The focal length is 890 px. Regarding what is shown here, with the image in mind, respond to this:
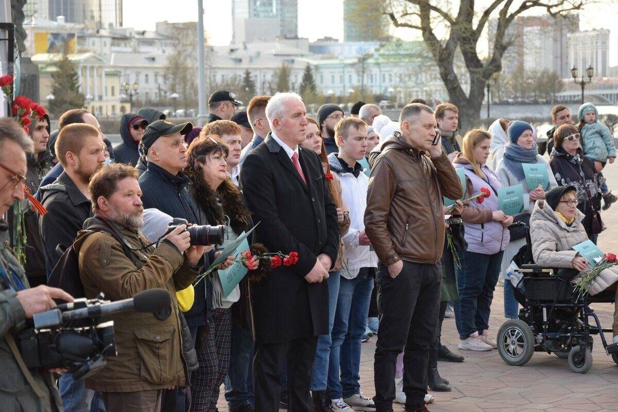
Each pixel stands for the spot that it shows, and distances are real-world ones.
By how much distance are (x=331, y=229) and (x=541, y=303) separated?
2446 millimetres

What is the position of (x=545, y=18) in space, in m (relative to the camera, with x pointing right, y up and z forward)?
(9.74, 7.73, 36.66)

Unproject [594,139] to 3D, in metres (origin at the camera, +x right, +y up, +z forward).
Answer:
(3.42, 0.79, 10.69)

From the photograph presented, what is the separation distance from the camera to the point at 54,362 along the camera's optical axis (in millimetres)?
2775

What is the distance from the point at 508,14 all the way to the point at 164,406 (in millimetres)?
33517

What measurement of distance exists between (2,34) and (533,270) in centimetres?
422

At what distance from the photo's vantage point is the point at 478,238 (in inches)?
282

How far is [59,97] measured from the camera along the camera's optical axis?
75562mm

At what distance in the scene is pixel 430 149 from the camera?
17.6 feet

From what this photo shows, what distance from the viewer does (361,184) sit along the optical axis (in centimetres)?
603

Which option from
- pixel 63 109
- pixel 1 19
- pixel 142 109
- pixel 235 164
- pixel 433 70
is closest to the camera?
pixel 1 19

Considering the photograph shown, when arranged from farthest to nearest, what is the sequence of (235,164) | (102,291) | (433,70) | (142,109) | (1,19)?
(433,70)
(142,109)
(235,164)
(1,19)
(102,291)

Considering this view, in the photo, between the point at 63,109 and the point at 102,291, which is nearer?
the point at 102,291

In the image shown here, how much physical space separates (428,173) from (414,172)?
12 centimetres

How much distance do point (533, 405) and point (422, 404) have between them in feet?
2.67

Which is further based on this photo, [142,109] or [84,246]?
[142,109]

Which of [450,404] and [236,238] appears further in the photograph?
[450,404]

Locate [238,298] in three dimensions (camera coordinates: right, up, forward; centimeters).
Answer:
(-39, -51, 486)

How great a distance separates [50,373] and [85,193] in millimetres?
1585

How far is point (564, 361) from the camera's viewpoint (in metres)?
6.89

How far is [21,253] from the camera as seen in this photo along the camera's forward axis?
13.3ft

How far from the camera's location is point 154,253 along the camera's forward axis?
3.65 m

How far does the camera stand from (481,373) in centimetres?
659
